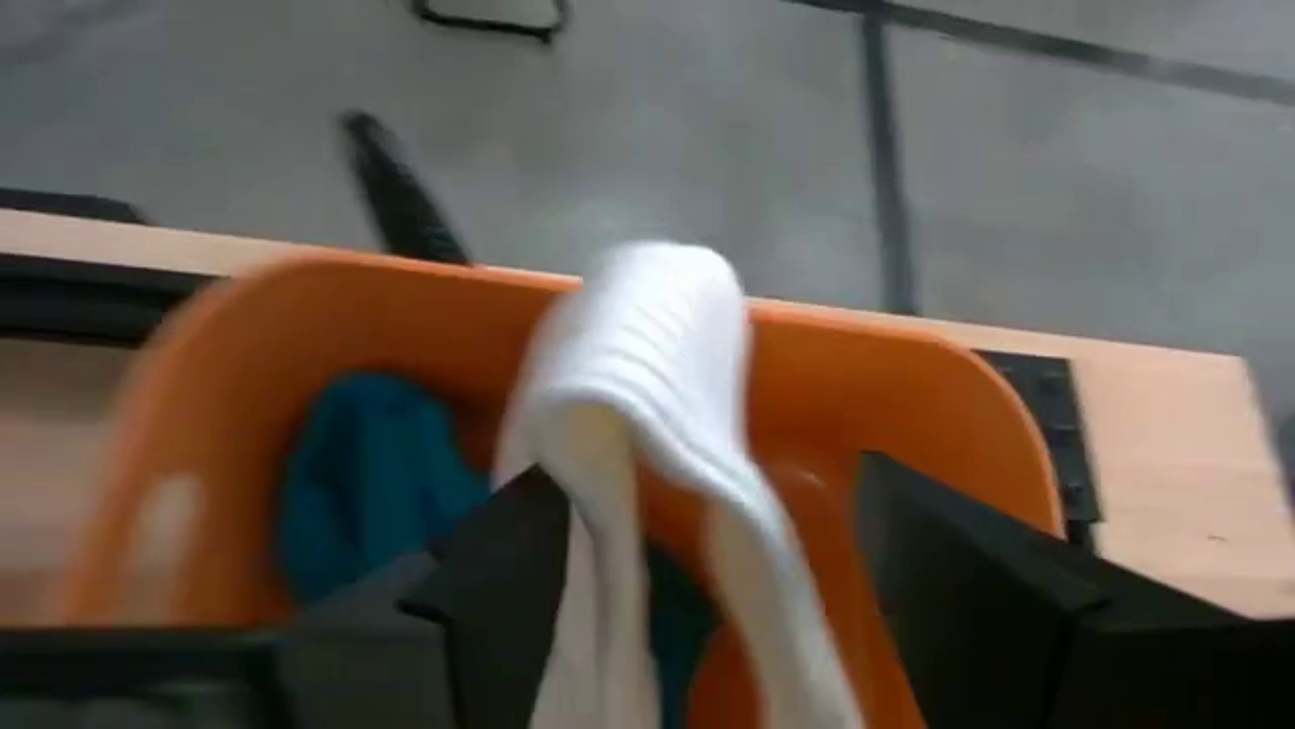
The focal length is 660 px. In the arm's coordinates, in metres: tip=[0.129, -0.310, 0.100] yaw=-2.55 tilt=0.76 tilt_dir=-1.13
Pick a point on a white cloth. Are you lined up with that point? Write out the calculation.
White cloth: pixel (636, 436)
Where the gripper would land, going straight down: (723, 475)
Offset right in the picture ≈ -0.015 m
Offset up in the picture ≈ 0.004 m
Picture right, in the arm's axes = (cos(yaw), sin(yaw)) = (cos(-2.55), sin(-2.55)) = (-0.830, -0.558)
Picture up, in the arm's axes = (-sin(yaw), cos(yaw)) = (0.558, -0.830)
Move = offset right × picture right + offset up × picture up = -0.015 × (-0.830, -0.558) + 0.004 × (0.558, -0.830) = (0.015, 0.005) m
Goal = tip + move = (0.129, -0.310) + (0.015, 0.005) = (0.144, -0.305) m
Distance to move = √(0.015² + 0.005²) = 0.016 m
Lined up (within 0.02 m)? 0.016 < 0.02, so yes
